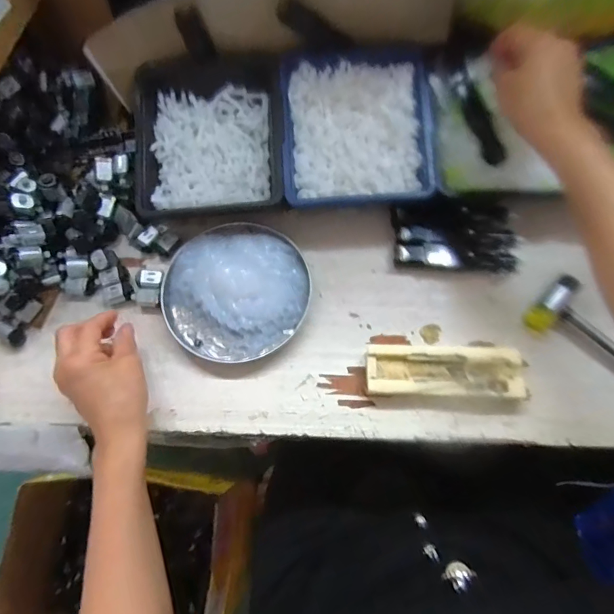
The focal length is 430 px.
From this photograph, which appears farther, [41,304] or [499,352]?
[41,304]

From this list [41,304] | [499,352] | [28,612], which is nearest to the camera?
[499,352]

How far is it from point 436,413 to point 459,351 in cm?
6.2

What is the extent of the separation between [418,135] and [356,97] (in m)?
0.076

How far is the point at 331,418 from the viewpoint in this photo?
40.2cm

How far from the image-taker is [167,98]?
1.522 ft

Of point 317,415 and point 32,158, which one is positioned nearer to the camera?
point 317,415

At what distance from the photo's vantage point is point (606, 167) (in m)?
0.303

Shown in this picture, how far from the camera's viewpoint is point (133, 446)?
341 mm

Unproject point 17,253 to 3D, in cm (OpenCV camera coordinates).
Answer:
(-26.9, -5.0, 40.1)

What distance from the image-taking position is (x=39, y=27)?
45.6 cm

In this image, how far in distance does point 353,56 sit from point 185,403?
0.388 metres

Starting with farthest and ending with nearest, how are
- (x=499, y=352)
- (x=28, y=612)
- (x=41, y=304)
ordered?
(x=28, y=612) → (x=41, y=304) → (x=499, y=352)

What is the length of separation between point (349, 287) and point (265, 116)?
0.682ft

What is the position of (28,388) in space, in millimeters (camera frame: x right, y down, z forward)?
(-276, 81, 427)

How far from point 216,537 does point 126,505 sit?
345 millimetres

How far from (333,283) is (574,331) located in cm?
23.9

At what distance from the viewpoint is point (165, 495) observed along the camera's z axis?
762 mm

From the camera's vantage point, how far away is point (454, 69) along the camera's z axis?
17.10 inches

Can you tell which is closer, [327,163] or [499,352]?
[499,352]

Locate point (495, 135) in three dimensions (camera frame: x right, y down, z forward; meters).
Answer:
(0.187, -0.170, 0.428)

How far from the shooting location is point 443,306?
0.432 m

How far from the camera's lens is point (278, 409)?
15.96 inches
